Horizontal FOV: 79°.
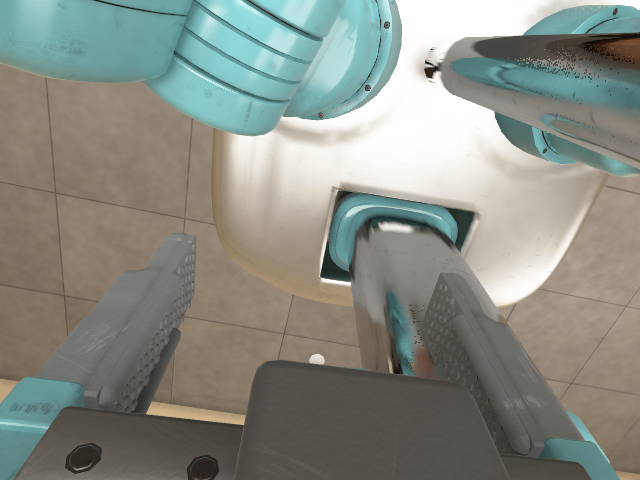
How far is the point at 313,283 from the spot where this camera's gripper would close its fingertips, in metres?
0.389

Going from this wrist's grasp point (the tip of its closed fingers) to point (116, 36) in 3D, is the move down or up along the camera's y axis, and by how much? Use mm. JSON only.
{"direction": "up", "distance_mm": 107}

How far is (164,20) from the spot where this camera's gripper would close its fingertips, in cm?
14.9

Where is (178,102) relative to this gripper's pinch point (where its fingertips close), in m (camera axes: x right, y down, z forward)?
(-0.082, -0.099, 0.075)

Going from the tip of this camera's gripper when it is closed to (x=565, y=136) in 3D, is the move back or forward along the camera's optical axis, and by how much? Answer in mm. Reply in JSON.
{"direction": "forward", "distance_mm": 37}

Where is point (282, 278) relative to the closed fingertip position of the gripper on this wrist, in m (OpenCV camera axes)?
(-0.050, 0.036, 0.386)

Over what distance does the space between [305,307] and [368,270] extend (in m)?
1.440

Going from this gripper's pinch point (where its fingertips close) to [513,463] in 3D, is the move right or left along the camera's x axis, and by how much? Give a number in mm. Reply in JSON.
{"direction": "right", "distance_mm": 37}

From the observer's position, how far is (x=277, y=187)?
1.567 ft

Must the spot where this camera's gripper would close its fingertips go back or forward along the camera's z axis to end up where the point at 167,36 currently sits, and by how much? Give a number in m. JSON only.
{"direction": "forward", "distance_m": 0.044}

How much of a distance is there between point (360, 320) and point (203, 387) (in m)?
1.906

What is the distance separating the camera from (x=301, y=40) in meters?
0.227

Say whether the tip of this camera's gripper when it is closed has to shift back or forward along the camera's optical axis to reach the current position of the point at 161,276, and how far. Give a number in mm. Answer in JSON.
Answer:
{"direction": "back", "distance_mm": 37}

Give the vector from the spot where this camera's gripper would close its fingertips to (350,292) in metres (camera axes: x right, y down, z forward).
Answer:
(0.045, 0.057, 0.395)

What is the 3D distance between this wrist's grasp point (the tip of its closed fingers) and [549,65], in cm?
16.1

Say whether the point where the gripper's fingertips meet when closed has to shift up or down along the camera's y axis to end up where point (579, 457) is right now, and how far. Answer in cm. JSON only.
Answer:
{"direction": "down", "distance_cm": 3.0}

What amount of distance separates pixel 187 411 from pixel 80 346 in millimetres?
2246

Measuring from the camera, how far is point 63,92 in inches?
53.77

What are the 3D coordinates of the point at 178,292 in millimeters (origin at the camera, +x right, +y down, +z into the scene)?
(-48, 18, 131)

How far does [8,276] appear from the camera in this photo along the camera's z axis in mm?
1707
